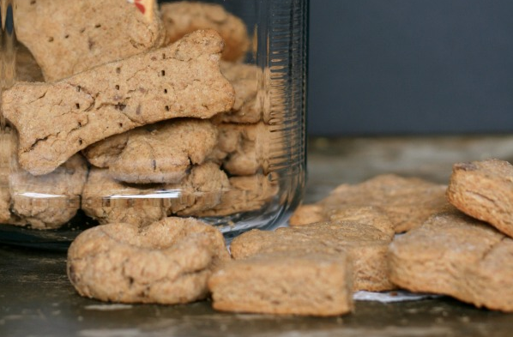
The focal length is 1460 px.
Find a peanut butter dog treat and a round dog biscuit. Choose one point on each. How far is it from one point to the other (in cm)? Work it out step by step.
Peanut butter dog treat: at (117, 99), depth ≈ 51.5 cm
Round dog biscuit: at (146, 261), depth ≈ 47.3 cm
Difference across the image ≈ 5.6 cm
Depth difference = 51.5 - 47.3 = 4.2 cm
Straight-line distance = √(difference across the image² + depth difference²) = √(5.6² + 4.2²) = 7.0 cm
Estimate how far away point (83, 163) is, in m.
0.53
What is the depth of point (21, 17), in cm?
53.8
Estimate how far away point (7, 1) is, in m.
0.54
